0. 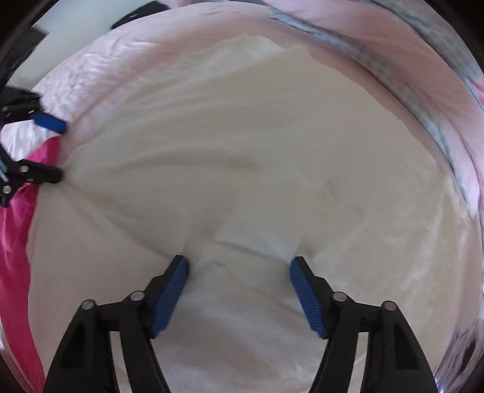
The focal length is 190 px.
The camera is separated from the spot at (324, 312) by 6.6 cm.
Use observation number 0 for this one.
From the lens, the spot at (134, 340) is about 4.4 cm away.
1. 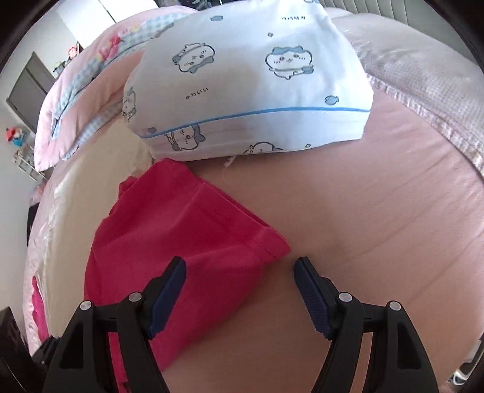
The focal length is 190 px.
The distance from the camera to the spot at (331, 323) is 6.1 cm.
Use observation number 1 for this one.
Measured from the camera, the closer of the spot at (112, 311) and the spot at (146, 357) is the spot at (146, 357).
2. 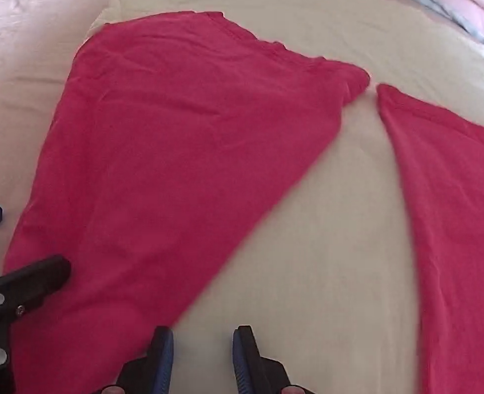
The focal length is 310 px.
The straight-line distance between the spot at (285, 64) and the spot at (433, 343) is 20.7 cm.
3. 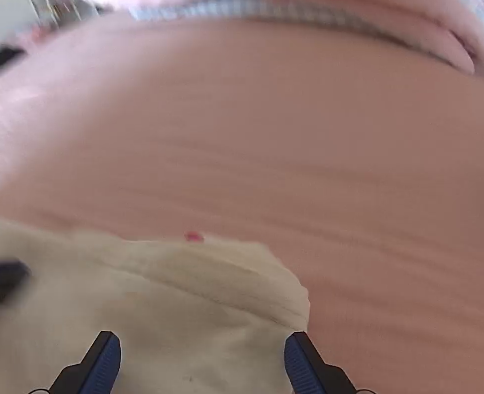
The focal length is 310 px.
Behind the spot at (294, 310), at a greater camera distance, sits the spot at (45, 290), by 2.2 cm.
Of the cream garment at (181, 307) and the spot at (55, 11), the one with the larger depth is the spot at (55, 11).
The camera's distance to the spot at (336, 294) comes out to 15.4 cm.
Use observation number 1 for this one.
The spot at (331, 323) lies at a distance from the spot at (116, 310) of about 9.1 cm.
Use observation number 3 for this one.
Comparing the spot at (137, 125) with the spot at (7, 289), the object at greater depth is the spot at (137, 125).
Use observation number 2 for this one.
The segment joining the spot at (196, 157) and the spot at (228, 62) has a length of 9.2 cm.
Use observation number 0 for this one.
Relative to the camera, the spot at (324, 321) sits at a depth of 6.1 cm.
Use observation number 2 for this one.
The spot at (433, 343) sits 12.4 cm from the camera.
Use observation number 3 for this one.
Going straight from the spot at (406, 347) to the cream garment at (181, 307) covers 11.6 cm.
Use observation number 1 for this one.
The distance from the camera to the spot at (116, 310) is 5.9 cm.
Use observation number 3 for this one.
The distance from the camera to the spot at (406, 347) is 12.8 cm.
